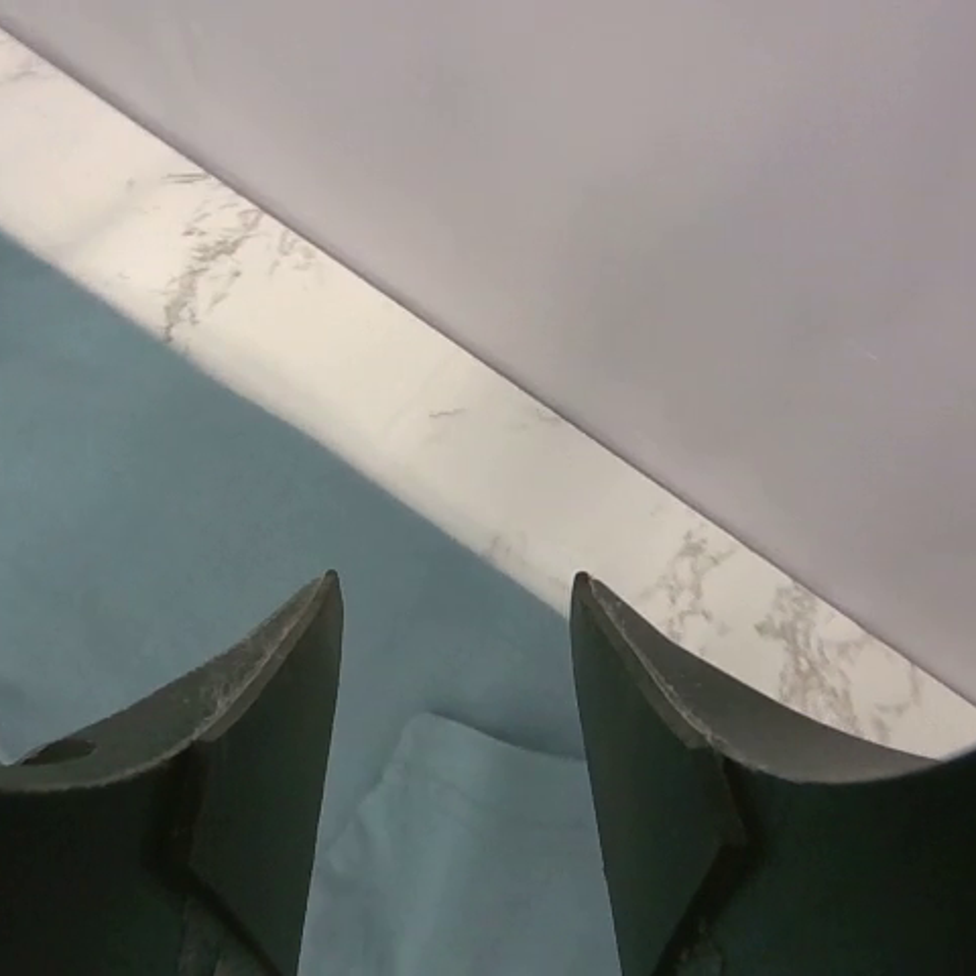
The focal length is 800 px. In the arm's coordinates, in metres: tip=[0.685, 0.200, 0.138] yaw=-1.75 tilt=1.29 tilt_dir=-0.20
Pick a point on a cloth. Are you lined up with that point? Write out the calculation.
Cloth: pixel (462, 873)
Going straight down, the gripper lands at: (424, 703)
Gap right in the image: about 0.012 m
Gap up in the image: about -0.049 m
Image right, in the arm's axes = (cos(yaw), sin(yaw)) = (cos(-1.75), sin(-1.75)) = (-0.178, -0.984)
Image up, in the arm's axes = (-sin(yaw), cos(yaw)) = (0.984, -0.178)
Move = gap right * image right + gap up * image up = 0.012 * (-0.178, -0.984) + (-0.049) * (0.984, -0.178) = (-0.050, -0.003) m
Target = tip + move = (0.685, 0.200) + (-0.050, -0.003) = (0.635, 0.197) m
Distance to move = sqrt((-0.050)^2 + (-0.003)^2) = 0.050 m
Lined up (within 0.02 m)? 0.050 >= 0.02, so no
